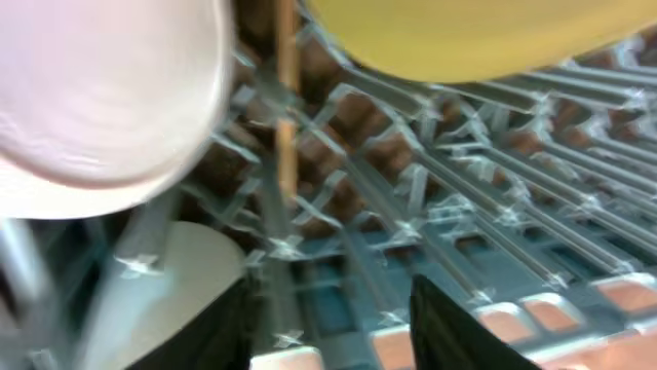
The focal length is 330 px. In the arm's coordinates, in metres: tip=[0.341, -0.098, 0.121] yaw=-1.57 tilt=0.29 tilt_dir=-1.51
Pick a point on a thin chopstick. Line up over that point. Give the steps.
Thin chopstick: pixel (287, 154)
Going straight down, the gripper lands at: (291, 219)
Offset right in the image ≈ 0.008 m
Offset up in the image ≈ 0.013 m
Image right, in the arm's axes = (cos(yaw), sin(yaw)) = (cos(-1.57), sin(-1.57)) = (0.001, -1.000)
Image up, in the arm's axes = (-sin(yaw), cos(yaw)) = (1.000, 0.001)
Move = offset right · image right + offset up · image up = 0.008 · (0.001, -1.000) + 0.013 · (1.000, 0.001) = (0.013, -0.008) m
Target = tip + move = (0.341, -0.098) + (0.013, -0.008) = (0.354, -0.106) m
Length of the move = √(0.013² + (-0.008)²) = 0.015 m
Lined up before the move (within 0.02 m)? 0.015 < 0.02, so yes
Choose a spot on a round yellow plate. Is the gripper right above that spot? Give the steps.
Round yellow plate: pixel (482, 37)
Going straight down, the gripper lands at: (291, 219)
Offset right in the image ≈ 0.039 m
Offset up in the image ≈ 0.070 m
Image right, in the arm's axes = (cos(yaw), sin(yaw)) = (cos(-1.57), sin(-1.57)) = (0.001, -1.000)
Image up, in the arm's axes = (-sin(yaw), cos(yaw)) = (1.000, 0.001)
Move = offset right · image right + offset up · image up = 0.039 · (0.001, -1.000) + 0.070 · (1.000, 0.001) = (0.070, -0.039) m
Target = tip + move = (0.341, -0.098) + (0.070, -0.039) = (0.411, -0.137) m
Length of the move = √(0.070² + (-0.039)²) = 0.080 m
Lined up (within 0.02 m)? 0.080 ≥ 0.02, so no
